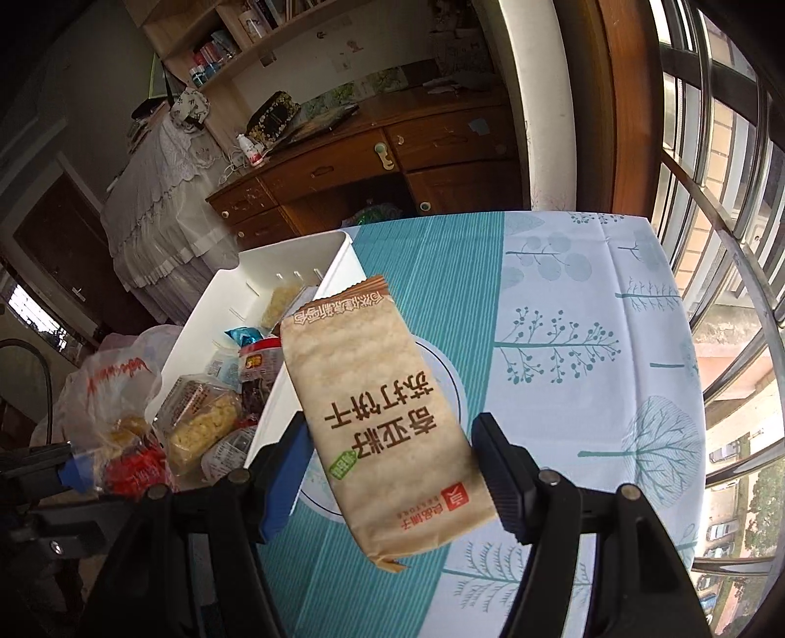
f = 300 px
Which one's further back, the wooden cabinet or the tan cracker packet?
The wooden cabinet
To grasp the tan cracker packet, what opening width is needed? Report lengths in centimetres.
5.6 cm
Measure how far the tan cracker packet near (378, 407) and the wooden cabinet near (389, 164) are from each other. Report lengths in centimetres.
83.1 cm
